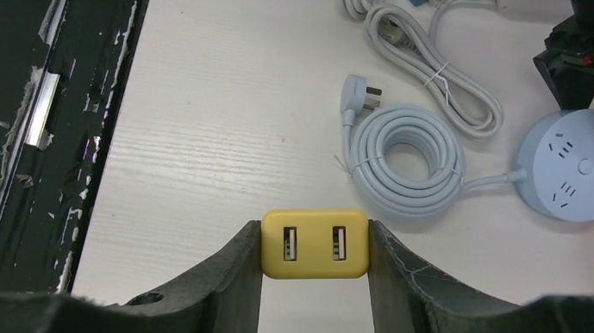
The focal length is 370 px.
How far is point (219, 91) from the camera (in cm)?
35.6
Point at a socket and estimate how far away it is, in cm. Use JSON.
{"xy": [577, 177], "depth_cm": 36.2}
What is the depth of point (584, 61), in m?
0.294
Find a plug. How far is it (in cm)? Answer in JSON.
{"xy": [315, 244], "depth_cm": 13.6}
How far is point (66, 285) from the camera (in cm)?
29.6
